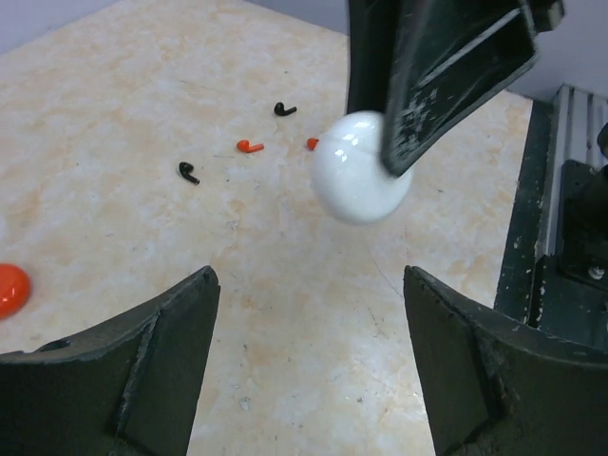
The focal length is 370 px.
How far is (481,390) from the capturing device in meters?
0.081

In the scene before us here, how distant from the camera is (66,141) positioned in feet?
1.400

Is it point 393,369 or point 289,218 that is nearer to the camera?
point 393,369

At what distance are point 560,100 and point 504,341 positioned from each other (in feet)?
2.231

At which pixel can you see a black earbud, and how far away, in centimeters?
(188,171), 41.4 centimeters

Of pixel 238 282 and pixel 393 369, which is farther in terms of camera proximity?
pixel 238 282

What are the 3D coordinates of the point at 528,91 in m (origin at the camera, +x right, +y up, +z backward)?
(0.387, 0.241, -0.647)

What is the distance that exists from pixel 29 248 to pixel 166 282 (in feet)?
0.438

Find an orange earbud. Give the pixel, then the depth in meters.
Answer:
[250,146], 0.453 meters

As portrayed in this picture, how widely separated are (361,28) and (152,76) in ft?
1.474

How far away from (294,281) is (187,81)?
0.346m

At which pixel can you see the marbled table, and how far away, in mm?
[114,85], 497 mm

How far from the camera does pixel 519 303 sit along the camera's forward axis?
0.369 metres

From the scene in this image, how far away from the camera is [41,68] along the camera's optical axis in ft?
1.644

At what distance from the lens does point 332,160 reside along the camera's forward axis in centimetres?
14.8

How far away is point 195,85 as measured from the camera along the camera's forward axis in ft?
1.695

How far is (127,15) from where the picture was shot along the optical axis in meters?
0.612

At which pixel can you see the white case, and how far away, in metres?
(356, 171), 0.148 metres

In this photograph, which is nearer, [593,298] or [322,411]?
[322,411]

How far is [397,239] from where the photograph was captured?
393mm

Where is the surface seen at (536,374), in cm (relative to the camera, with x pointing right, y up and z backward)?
(3.9, -2.5, -6.2)
